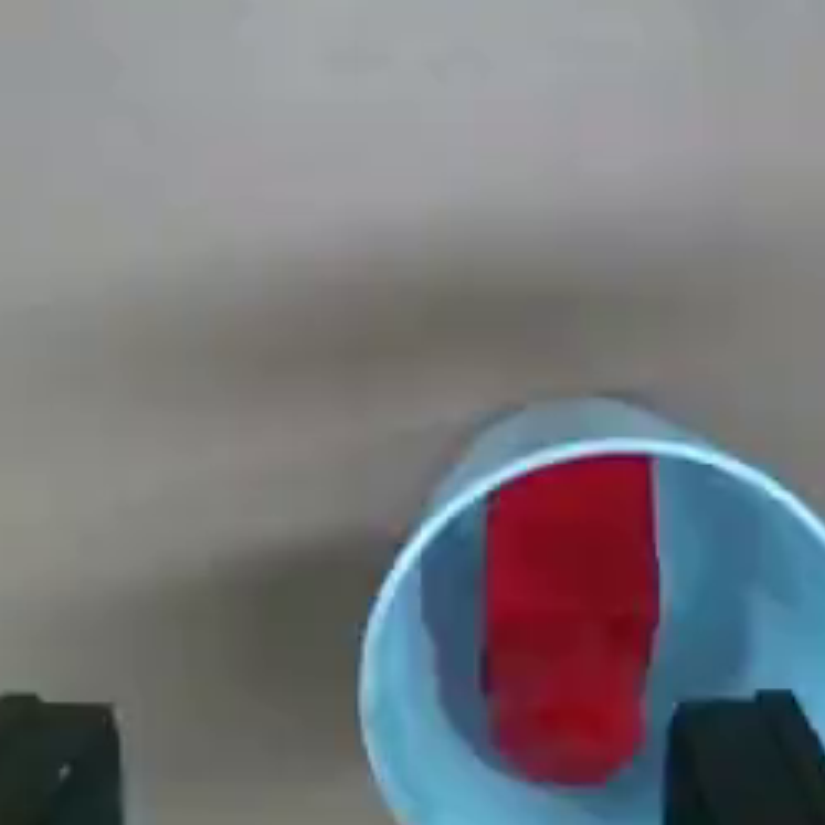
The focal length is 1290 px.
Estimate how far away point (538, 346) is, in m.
0.265
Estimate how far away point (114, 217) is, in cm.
26.0
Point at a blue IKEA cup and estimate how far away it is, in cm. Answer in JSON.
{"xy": [763, 604], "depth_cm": 22.2}
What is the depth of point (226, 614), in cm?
27.1
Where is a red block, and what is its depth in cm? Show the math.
Position in the image: (574, 528)
Edge pixels: (485, 621), (657, 621)
Apparent size = 657 - 485 = 172 px
True size ~ 2.9 cm
Distance from the camera = focal length * true size / apparent size = 1290 * 2.9 / 172 = 21.8 cm
